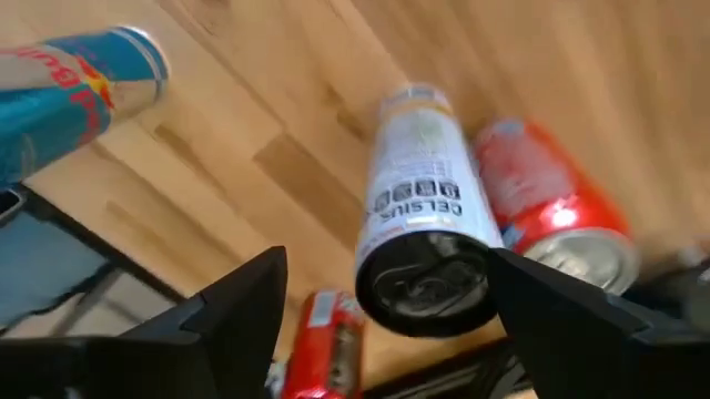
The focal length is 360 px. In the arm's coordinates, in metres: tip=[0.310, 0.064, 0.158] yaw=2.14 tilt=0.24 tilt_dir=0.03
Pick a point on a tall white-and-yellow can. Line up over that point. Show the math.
Tall white-and-yellow can: pixel (427, 211)
Where the gripper would land: (398, 230)
Gap right in the picture ≈ 0.010 m
Gap up in the picture ≈ 0.004 m
Picture right, in the arm's axes = (cos(yaw), sin(yaw)) = (cos(2.14), sin(2.14)) = (-0.539, 0.842)
Picture up, in the arm's axes = (-sin(yaw), cos(yaw)) = (-0.842, -0.539)
Move = gap right × picture right + gap up × picture up = 0.010 × (-0.539, 0.842) + 0.004 × (-0.842, -0.539) = (-0.009, 0.006) m
Target = tip + move = (0.310, 0.064) + (-0.009, 0.006) = (0.301, 0.070) m
Length of the move = √((-0.009)² + 0.006²) = 0.011 m
Lined up to begin with (within 0.02 m)? 0.011 < 0.02, so yes
